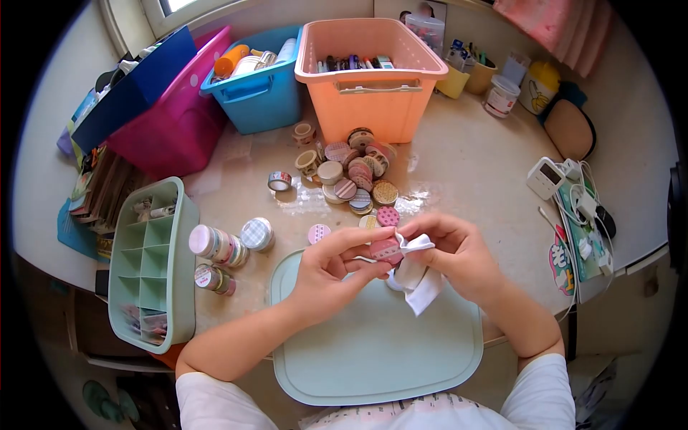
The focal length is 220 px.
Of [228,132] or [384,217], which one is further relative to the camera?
[228,132]

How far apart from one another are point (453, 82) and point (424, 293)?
0.505 m

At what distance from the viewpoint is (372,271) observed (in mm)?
222

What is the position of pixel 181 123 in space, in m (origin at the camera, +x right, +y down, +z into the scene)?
(-0.298, -0.165, 0.276)

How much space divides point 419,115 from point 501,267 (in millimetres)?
295

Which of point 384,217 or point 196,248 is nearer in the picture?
point 196,248

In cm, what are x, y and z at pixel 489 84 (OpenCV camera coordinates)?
(37.4, -35.6, 42.0)

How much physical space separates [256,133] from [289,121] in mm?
85

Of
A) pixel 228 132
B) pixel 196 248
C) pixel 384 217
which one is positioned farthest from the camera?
pixel 228 132

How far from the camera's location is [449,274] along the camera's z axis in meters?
0.200

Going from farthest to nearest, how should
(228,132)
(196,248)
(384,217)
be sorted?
(228,132), (384,217), (196,248)

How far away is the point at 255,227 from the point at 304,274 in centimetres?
11.3

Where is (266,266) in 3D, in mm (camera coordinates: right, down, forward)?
(-127, 74, 314)

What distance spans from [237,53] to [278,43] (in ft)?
0.357

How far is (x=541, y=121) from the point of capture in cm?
45.4

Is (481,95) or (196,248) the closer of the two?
(196,248)

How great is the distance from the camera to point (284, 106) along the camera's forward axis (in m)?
0.369

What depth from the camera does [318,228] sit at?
13.00 inches

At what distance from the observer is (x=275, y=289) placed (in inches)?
11.80

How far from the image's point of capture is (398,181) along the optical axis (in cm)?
37.3

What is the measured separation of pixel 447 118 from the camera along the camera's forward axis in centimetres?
43.6

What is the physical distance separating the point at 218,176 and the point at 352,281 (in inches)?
13.94

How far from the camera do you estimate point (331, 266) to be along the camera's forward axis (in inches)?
9.62
